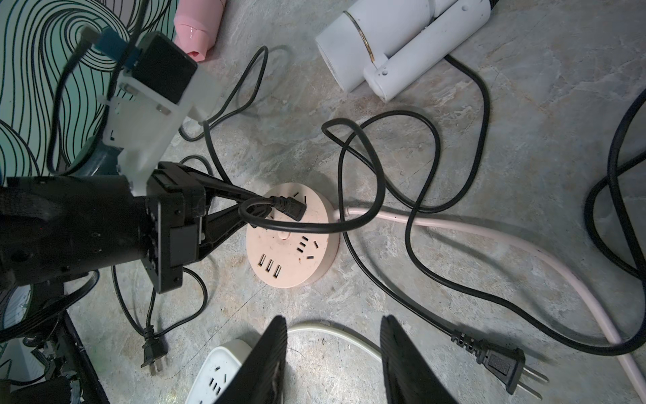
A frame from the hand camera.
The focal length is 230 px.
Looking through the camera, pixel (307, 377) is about 0.235 m away.
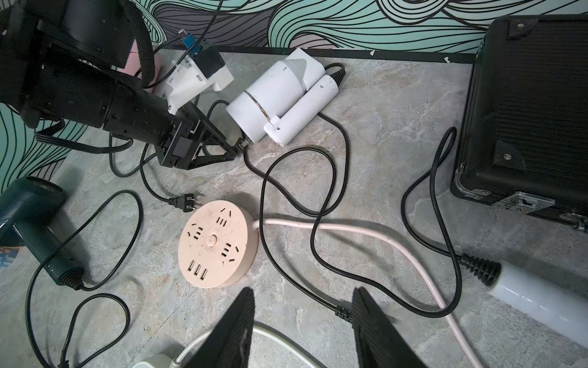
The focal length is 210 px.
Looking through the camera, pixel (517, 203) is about 0.192 m away.
